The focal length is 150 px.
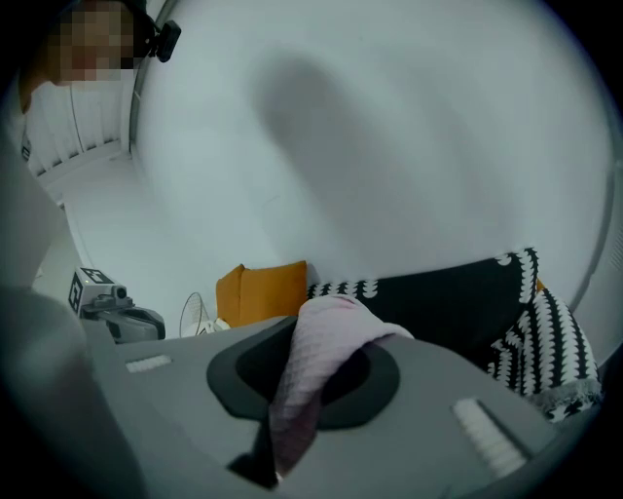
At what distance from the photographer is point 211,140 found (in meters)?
0.48

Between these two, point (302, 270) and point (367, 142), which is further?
point (302, 270)

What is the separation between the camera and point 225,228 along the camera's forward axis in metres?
0.72

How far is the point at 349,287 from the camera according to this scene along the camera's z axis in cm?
50.3

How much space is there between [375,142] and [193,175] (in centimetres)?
87.6

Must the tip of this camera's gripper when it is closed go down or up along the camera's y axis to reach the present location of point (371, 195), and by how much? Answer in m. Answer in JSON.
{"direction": "up", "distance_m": 0.189}

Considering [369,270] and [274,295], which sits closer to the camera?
[369,270]

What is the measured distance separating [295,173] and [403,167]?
30.2cm

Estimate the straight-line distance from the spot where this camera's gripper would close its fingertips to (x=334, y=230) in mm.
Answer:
382

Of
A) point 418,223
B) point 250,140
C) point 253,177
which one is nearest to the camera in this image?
point 418,223

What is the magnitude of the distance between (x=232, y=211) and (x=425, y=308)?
83.7 cm

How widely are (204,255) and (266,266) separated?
25.10 inches

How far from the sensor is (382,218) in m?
0.38

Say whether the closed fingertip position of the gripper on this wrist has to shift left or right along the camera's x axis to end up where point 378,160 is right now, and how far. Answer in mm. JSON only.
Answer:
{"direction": "right", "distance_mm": 177}

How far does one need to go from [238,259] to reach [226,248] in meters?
0.11

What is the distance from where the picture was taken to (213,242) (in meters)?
0.84

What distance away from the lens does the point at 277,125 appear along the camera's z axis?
1.192ft

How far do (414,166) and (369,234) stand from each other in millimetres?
217

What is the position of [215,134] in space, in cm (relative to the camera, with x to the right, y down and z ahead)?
(-38.6, -46.5, 46.1)

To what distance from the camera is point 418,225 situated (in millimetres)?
334

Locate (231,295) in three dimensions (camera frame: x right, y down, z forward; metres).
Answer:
(-0.478, 0.303, 0.824)

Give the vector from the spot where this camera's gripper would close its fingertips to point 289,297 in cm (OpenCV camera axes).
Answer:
(-6.2, 13.3, 41.1)

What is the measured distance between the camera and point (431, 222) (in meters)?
0.31

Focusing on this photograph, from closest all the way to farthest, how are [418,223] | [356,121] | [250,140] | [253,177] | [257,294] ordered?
[356,121]
[418,223]
[250,140]
[253,177]
[257,294]

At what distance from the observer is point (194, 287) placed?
4.689ft

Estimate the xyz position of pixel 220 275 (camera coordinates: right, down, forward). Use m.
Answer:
(-0.666, 0.215, 1.006)

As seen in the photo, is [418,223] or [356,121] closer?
[356,121]
